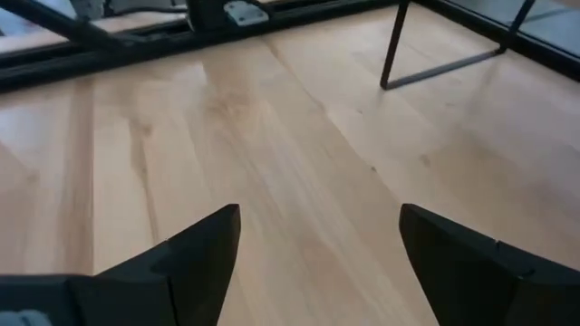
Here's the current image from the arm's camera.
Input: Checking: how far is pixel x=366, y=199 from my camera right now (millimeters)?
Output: Roughly 244 mm from the viewpoint.
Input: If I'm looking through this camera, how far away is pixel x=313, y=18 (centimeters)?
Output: 46.8 cm from the camera.
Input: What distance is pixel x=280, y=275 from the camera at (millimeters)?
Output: Approximately 203 mm.
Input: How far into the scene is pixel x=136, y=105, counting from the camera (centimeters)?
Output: The depth is 33.7 cm.
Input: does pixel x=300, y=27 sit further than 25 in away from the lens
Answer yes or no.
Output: no
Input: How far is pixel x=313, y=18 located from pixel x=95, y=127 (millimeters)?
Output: ~349 mm
